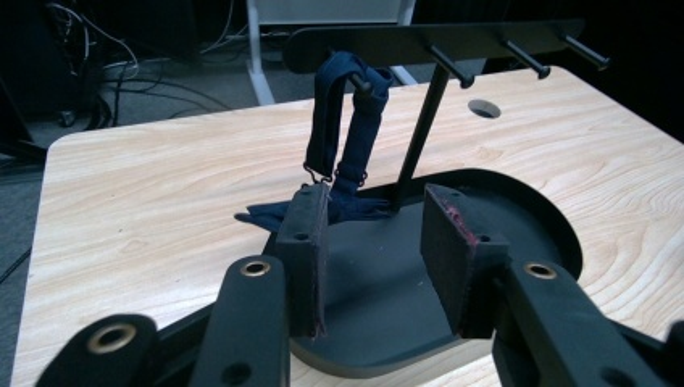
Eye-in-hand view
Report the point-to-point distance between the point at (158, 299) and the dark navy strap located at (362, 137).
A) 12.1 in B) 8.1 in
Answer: B
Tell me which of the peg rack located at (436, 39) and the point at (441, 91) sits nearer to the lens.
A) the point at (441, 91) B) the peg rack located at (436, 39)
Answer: B
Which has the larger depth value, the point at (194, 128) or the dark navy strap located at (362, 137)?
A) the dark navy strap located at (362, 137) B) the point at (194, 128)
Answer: B
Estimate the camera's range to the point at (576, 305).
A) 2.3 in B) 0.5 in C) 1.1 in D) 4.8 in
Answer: A
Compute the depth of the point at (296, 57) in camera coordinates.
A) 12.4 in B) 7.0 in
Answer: B
